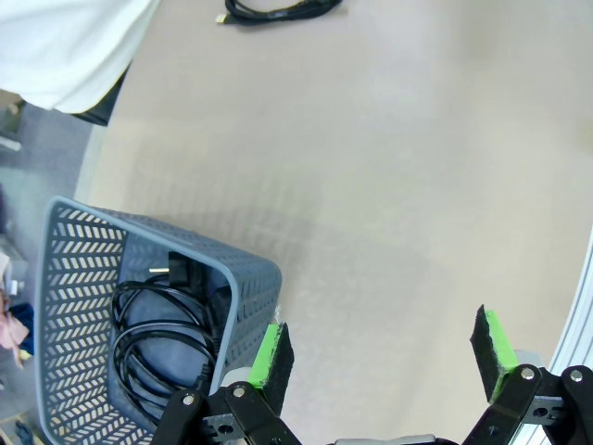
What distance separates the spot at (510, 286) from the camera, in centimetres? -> It's roughly 27.7 cm from the lens.
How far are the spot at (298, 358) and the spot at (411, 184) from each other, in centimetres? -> My estimate is 20.5 cm.
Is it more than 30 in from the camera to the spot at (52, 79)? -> No.
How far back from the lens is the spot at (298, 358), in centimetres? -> Depth: 32.4 cm.
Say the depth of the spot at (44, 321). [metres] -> The spot at (44, 321) sits about 0.273 m away.
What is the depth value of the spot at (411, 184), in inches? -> The depth is 11.9 in.
